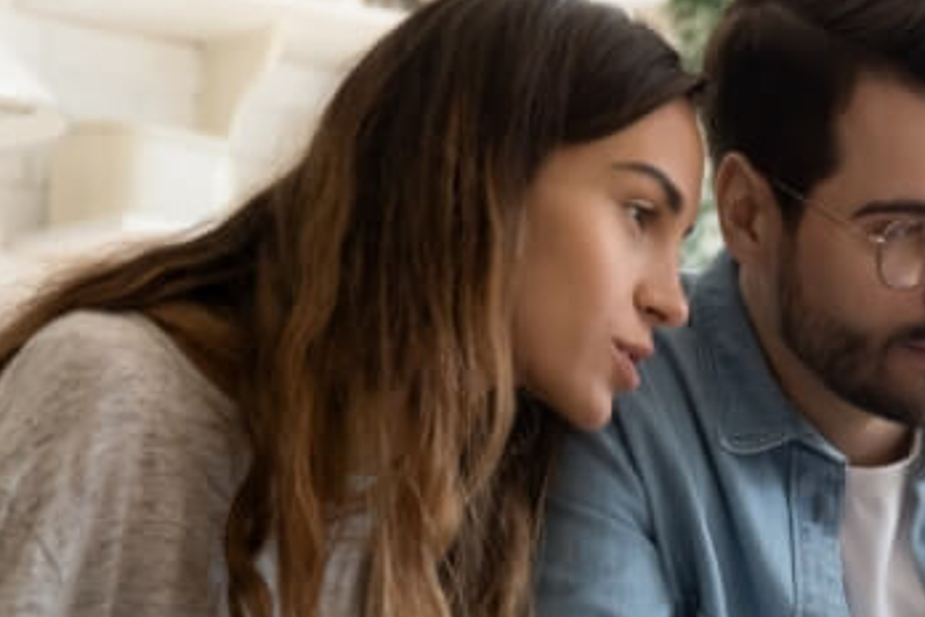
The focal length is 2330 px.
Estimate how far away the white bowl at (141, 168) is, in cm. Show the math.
Edges: (48, 174), (234, 177)
Real size: about 27.6 cm
Apparent size = sqrt((234 - 48)^2 + (177 - 174)^2) = 186 px
Depth = focal length * real size / apparent size = 2330 * 27.6 / 186 = 345.7 cm
